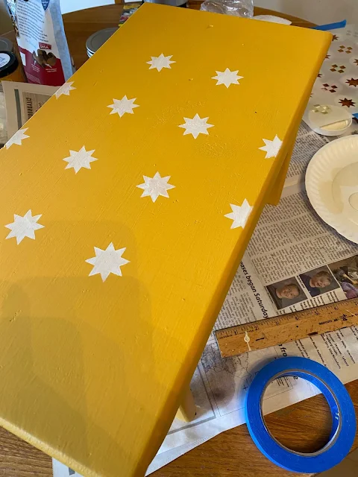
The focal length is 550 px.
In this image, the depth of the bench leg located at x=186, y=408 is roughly 22.4 inches.
